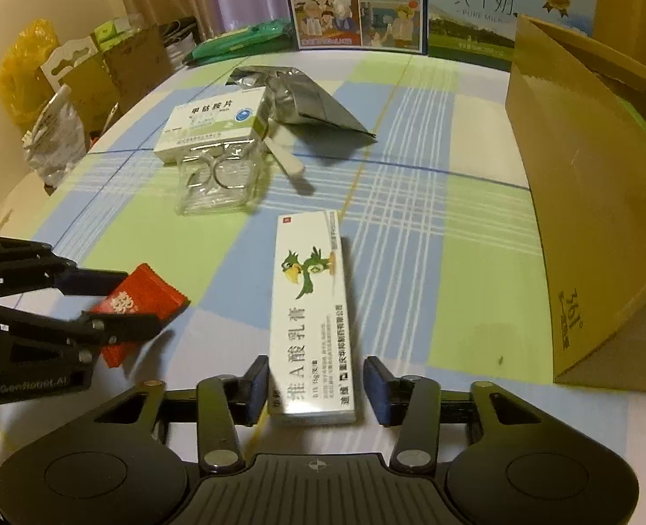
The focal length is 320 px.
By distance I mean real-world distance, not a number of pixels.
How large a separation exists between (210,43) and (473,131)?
1.631 feet

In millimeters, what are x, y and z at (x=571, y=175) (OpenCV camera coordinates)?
(154, -57, 156)

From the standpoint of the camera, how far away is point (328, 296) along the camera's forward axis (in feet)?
0.50

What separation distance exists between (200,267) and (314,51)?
0.46m

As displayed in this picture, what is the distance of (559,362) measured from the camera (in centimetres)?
14.4

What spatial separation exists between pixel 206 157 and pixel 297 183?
0.09 meters

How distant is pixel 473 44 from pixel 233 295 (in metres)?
0.51

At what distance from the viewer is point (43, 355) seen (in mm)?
96

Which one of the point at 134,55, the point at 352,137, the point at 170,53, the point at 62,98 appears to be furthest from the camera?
the point at 170,53

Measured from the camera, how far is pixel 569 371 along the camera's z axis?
132mm

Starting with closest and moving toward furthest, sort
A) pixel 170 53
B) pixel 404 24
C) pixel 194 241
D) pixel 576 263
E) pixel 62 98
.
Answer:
pixel 576 263
pixel 194 241
pixel 404 24
pixel 62 98
pixel 170 53

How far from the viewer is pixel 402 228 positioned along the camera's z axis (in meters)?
0.23

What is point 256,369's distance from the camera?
12.1 centimetres

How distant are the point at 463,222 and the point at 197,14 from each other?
164.0cm

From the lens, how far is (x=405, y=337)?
0.580 feet

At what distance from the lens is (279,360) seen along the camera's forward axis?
0.446 feet

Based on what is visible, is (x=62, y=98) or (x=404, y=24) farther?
(x=62, y=98)

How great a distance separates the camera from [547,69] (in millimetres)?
177

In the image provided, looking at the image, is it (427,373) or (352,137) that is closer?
(427,373)

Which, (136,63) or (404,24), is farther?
(136,63)

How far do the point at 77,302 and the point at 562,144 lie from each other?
0.39 meters

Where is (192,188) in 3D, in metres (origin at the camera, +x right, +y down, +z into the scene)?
(-0.116, -0.067, 0.273)

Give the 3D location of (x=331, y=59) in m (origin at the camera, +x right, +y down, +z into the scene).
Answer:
(0.015, -0.323, 0.451)
